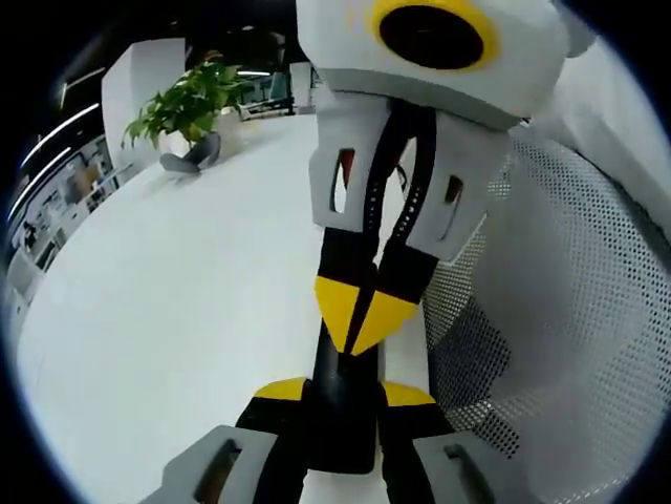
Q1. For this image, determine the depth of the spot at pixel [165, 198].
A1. 0.329 m

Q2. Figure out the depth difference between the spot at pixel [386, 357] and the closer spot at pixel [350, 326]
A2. 0.027 m

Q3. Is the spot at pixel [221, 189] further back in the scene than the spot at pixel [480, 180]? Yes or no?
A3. yes

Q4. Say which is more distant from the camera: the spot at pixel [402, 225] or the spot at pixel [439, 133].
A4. the spot at pixel [402, 225]

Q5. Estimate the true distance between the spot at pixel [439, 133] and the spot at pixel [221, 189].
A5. 0.377 m

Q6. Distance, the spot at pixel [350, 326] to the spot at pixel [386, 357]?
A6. 0.047 m

